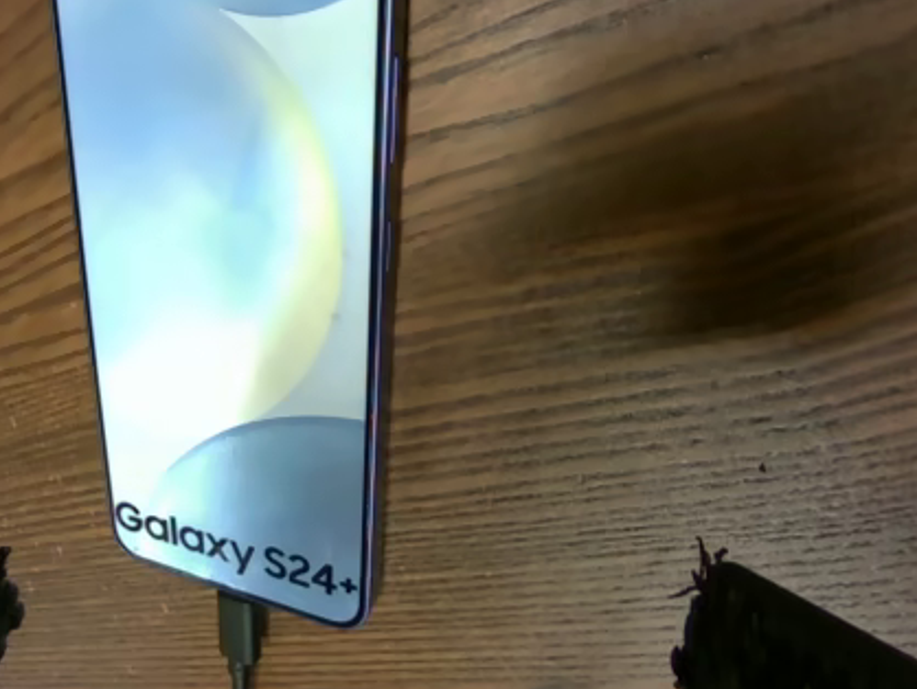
finger alignment to the phone - left by 2.5 centimetres, up by 2.5 centimetres
axial distance tip to the phone - 7.0 centimetres
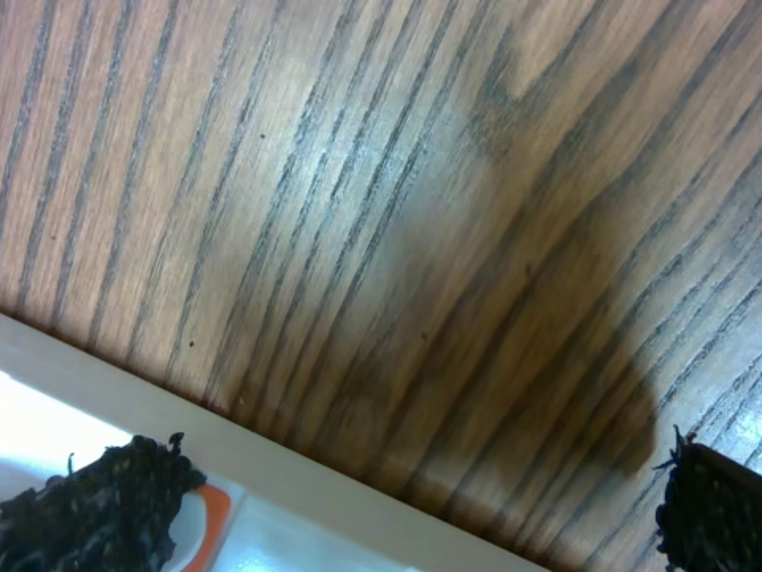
finger alignment to the white socket at pixel 34,415 - left by 7.9 centimetres, up by 0.5 centimetres
axial distance tip to the white socket at pixel 34,415 - 1.0 centimetres
